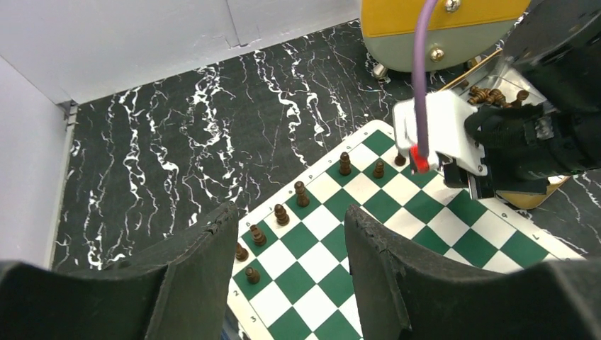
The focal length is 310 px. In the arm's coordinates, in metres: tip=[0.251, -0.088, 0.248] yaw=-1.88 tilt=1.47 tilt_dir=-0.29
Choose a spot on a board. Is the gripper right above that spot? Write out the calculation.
Board: pixel (299, 304)
Where the gripper would land: (316, 304)
Gap right in the picture: about -0.020 m
Gap up in the picture: about 0.000 m
Picture right, in the arm's axes = (cos(yaw), sin(yaw)) = (cos(-1.88), sin(-1.88)) = (-0.304, -0.953)
Picture up, in the arm's axes = (-sin(yaw), cos(yaw)) = (0.953, -0.304)
Move = gap right * picture right + gap up * picture up = -0.020 * (-0.304, -0.953) + 0.000 * (0.953, -0.304) = (0.006, 0.019) m
Target = tip + move = (0.251, -0.088) + (0.006, 0.019) = (0.257, -0.069) m
Distance to move = sqrt(0.006^2 + 0.019^2) = 0.01992 m
Lined up (within 0.02 m)? 0.01992 < 0.02, so yes
